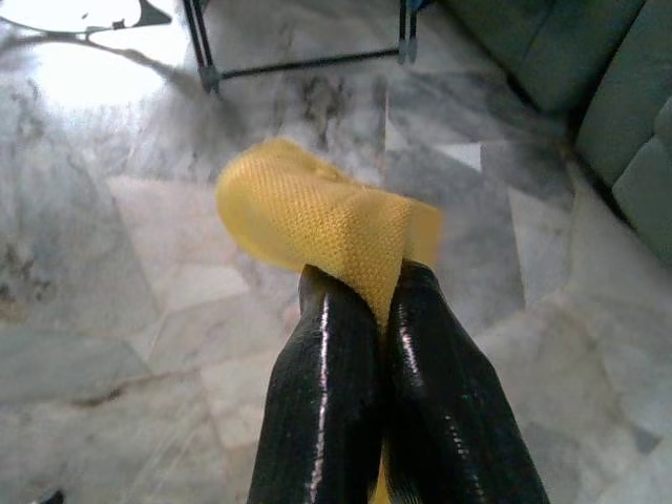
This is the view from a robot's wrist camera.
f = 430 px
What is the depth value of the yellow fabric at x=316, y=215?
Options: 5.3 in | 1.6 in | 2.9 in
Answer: 2.9 in
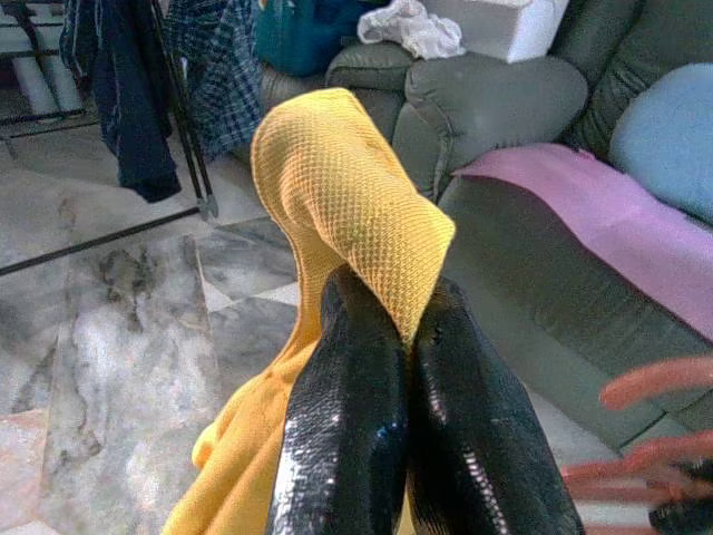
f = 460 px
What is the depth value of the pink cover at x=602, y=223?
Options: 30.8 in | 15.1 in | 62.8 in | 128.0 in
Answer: 30.8 in
